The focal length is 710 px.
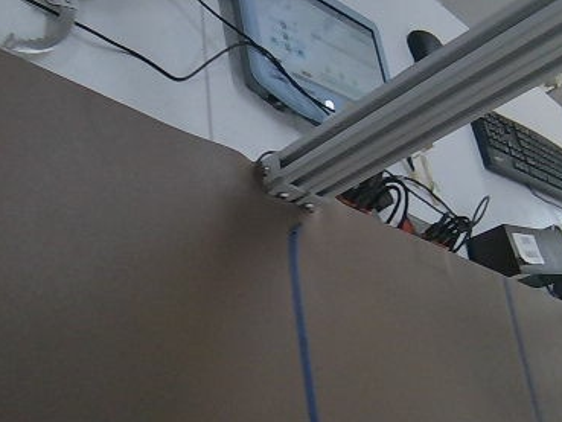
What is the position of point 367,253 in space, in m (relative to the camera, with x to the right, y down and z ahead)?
(0.074, 0.037, 0.606)

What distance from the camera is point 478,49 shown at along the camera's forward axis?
0.48 meters

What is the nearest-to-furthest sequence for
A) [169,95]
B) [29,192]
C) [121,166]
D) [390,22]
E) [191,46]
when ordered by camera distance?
1. [29,192]
2. [121,166]
3. [169,95]
4. [191,46]
5. [390,22]

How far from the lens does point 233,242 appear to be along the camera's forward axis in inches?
20.13

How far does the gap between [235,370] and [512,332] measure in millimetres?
347

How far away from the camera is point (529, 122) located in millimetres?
1223

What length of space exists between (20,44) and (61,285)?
0.942 feet

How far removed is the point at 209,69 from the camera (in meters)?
0.76

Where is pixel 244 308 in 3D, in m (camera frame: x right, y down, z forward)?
(-0.025, 0.068, 0.488)

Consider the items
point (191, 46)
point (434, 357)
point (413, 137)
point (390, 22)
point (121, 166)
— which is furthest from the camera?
point (390, 22)

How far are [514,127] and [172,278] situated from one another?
33.41 inches

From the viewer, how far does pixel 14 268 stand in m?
0.39

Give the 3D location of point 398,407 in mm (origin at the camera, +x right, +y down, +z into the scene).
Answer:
(90, 151, 538)

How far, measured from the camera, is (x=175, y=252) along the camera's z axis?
47.3 centimetres

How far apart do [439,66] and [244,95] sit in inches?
12.91

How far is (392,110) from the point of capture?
0.50 meters

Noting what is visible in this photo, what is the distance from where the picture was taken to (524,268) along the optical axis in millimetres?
771

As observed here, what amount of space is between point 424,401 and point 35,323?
1.046ft

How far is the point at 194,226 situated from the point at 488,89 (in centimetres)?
21.9

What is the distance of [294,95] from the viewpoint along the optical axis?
31.55 inches

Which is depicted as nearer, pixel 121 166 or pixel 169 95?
pixel 121 166

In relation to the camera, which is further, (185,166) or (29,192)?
(185,166)

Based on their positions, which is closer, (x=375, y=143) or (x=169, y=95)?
(x=375, y=143)
